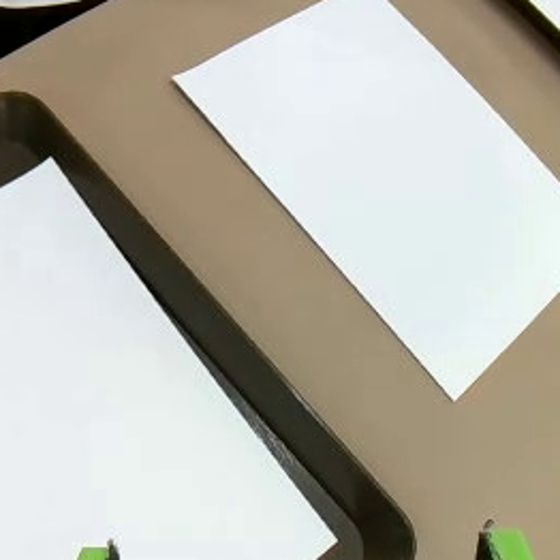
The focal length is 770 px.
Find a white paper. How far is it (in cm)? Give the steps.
Location: (411, 180)
Opposite edges: (275, 25), (532, 320)
Size in the image = sqrt((532 - 275)^2 + (320 - 25)^2) = 391 px
Actual size ≈ 29.4 cm
Distance = focal length * actual size / size in the image = 770 * 29.4 / 391 = 57.9 cm
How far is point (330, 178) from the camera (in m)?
0.531
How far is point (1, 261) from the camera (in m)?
0.447
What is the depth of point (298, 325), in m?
0.488
